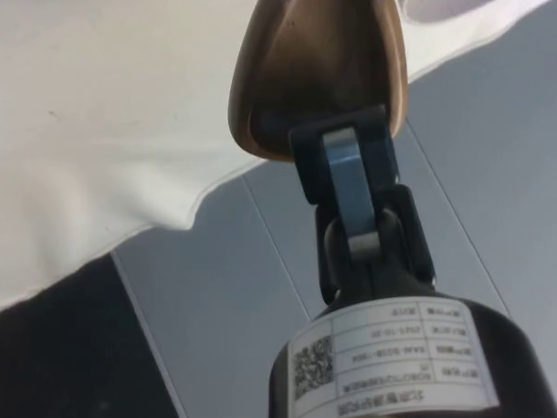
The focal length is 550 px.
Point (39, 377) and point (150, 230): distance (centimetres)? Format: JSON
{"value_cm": 43.6}
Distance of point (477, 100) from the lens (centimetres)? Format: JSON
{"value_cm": 117.2}
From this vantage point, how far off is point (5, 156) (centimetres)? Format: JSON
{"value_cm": 38.5}
